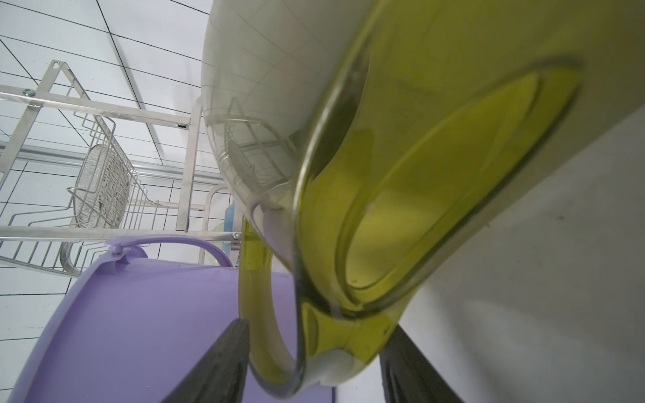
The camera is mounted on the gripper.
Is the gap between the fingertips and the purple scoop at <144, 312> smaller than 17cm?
yep
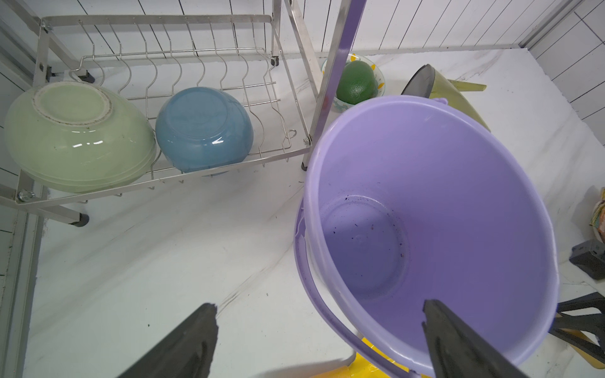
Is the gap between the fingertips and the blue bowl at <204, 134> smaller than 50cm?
yep
